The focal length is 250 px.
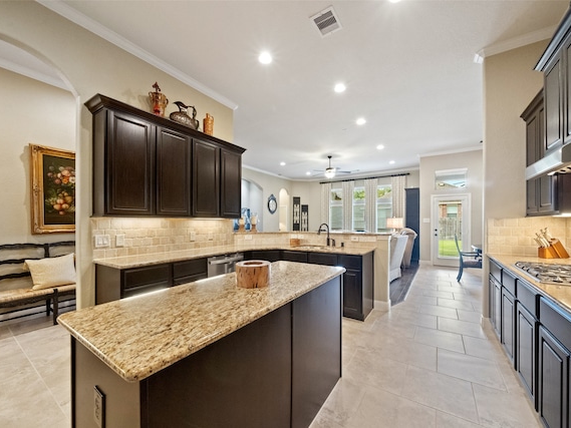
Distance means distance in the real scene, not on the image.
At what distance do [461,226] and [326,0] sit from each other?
6.54m

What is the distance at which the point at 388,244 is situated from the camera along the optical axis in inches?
139

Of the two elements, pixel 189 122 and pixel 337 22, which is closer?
pixel 337 22

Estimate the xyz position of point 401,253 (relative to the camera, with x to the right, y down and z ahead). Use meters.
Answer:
(2.55, 0.86, 5.36)

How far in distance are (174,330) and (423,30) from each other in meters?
3.19

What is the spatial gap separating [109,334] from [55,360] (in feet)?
7.82

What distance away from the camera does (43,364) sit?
233 centimetres

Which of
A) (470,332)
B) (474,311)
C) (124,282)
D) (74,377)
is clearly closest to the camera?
(74,377)

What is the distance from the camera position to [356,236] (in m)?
3.75

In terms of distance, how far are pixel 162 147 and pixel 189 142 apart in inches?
14.4

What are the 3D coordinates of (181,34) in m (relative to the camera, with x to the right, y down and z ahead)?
(-1.05, -1.81, 2.57)

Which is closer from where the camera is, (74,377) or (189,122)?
(74,377)

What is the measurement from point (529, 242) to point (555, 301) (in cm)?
184

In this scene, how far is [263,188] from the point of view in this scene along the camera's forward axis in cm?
943

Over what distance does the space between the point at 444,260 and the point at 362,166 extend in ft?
12.3

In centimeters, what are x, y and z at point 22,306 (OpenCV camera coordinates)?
(-343, 121, 339)

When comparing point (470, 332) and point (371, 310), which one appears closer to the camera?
point (470, 332)

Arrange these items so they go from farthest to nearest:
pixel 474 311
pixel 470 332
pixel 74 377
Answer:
1. pixel 474 311
2. pixel 470 332
3. pixel 74 377

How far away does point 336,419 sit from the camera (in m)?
1.63

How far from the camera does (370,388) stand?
1.92 meters

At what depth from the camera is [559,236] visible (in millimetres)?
2491

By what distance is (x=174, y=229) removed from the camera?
3.26 meters

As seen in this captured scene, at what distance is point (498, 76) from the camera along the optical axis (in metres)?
2.70
